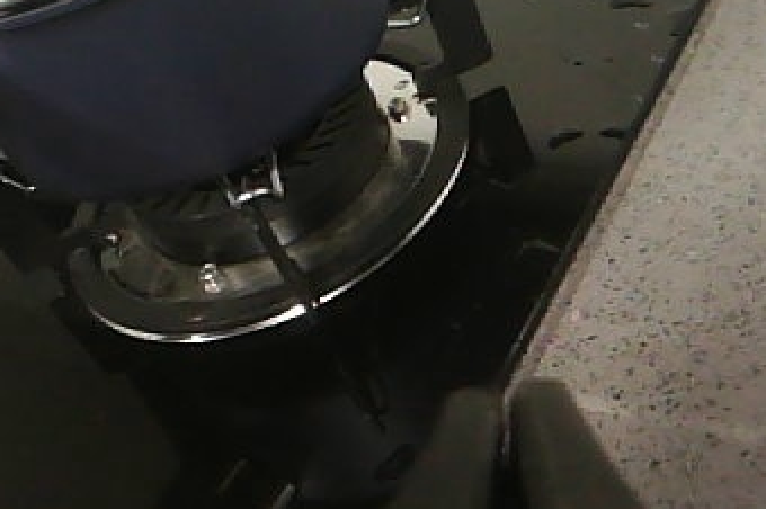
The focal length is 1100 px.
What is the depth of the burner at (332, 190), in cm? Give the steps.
Real size ≈ 16.5 cm
Edge pixels: (92, 312), (466, 123)
Size in pixels = √((466 − 92)² + (312 − 123)²) = 419 px
Depth = focal length × real size ÷ size in pixels = 1100 × 16.5 ÷ 419 = 43.3 cm
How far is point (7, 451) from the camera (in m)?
0.399
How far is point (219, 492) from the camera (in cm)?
35.5
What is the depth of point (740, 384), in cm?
33.3
